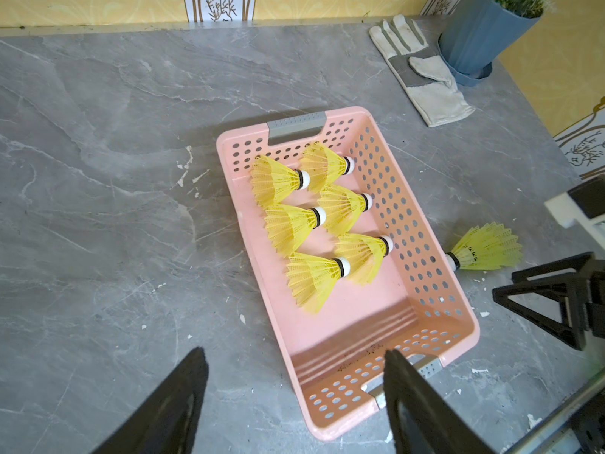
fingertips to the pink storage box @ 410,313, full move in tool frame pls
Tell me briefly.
Go 166 millimeters right, 177 millimeters down and 195 millimeters forward.
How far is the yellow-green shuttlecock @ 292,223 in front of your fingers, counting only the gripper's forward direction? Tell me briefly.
Looks like 199 millimeters.
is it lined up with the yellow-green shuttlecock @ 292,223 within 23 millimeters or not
no
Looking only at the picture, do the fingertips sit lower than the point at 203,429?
No.
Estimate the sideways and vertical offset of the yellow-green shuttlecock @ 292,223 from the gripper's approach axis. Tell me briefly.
You'd move 3 millimeters right and 48 millimeters down.
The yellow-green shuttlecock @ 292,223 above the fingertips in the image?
Yes.
